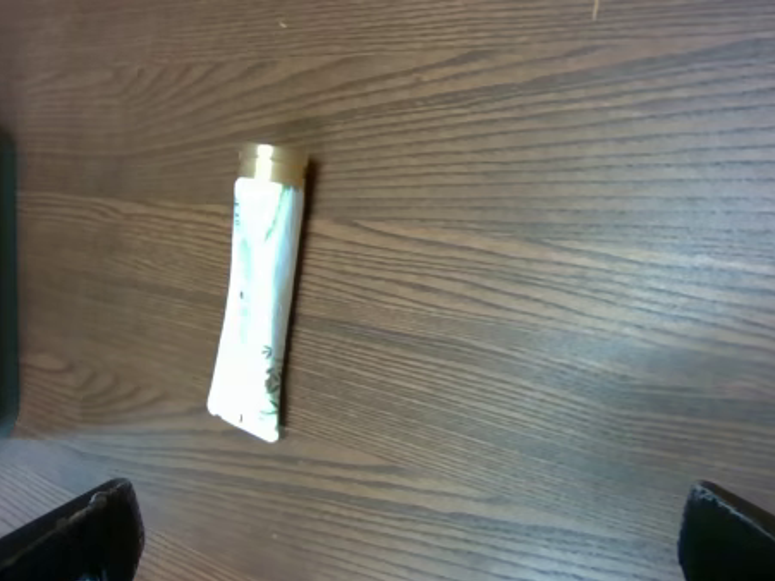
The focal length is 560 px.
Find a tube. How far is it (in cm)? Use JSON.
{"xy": [268, 189], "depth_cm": 38.7}
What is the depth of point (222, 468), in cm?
45.0
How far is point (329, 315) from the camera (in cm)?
41.1
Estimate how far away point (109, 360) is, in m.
0.51
